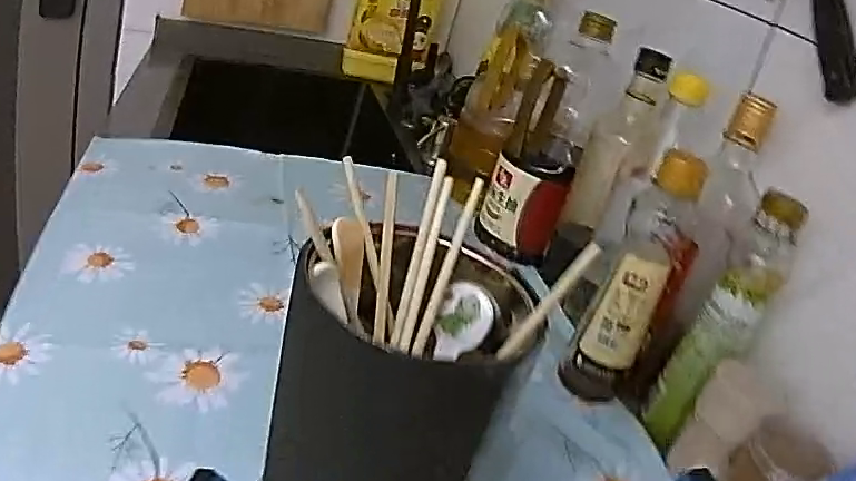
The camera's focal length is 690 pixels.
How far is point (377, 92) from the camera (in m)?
1.103
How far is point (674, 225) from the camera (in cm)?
45.9
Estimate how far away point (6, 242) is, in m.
1.205
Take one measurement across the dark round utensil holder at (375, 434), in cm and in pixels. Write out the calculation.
True size ≈ 8.7 cm
Edges: (272, 412), (465, 479)
Apparent size = √((465 - 272)² + (479 - 412)²) = 204 px
